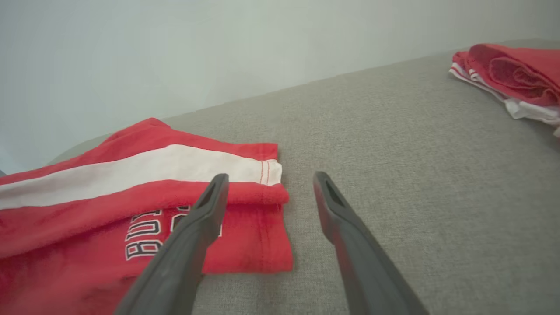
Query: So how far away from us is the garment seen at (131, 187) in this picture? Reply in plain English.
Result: The garment seen at (131, 187) has a depth from the camera of 15.3 cm.
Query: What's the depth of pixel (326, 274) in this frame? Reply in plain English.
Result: Pixel (326, 274) appears at a camera distance of 12.3 cm.
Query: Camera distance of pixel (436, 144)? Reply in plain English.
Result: The distance between the lens and pixel (436, 144) is 16.6 cm.
